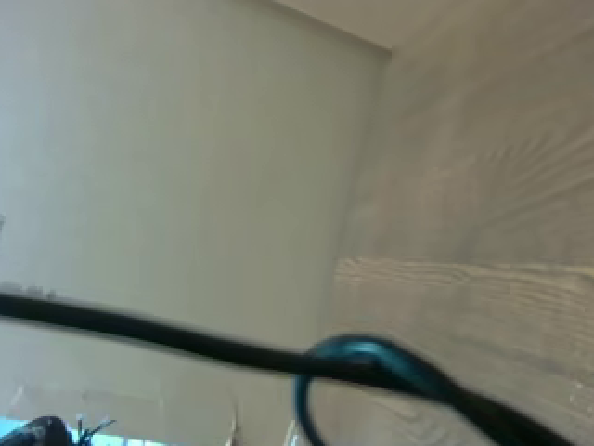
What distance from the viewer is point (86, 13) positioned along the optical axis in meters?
1.030

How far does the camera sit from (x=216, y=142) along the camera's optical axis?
1.070 metres

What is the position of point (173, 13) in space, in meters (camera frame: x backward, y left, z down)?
(-1.061, 0.203, -0.352)

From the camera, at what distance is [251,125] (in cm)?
108.4

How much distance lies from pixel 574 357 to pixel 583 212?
4.36 inches

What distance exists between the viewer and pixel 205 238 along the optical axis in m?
1.061

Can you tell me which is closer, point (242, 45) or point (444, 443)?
point (444, 443)

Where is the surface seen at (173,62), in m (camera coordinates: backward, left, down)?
(-1.059, 0.202, -0.270)

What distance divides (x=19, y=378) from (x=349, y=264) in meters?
0.533

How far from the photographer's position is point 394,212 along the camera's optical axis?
0.857 m

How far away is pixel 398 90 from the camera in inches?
38.98

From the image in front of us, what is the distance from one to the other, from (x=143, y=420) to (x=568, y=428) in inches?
30.37

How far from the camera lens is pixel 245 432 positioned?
3.440 ft

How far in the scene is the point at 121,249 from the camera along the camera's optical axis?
103.3 centimetres

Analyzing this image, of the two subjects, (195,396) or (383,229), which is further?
(195,396)

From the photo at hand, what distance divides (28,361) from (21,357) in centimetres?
1.2

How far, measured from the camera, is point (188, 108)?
106.2 centimetres

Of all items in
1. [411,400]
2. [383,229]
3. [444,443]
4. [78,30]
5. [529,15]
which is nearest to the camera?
[444,443]

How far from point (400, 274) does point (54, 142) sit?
595 millimetres

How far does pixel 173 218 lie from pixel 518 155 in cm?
64.8

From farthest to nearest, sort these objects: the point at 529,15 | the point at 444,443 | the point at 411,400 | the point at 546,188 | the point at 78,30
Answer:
the point at 78,30, the point at 411,400, the point at 529,15, the point at 444,443, the point at 546,188

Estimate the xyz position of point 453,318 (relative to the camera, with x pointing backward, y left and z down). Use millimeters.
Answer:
(-602, -162, 98)
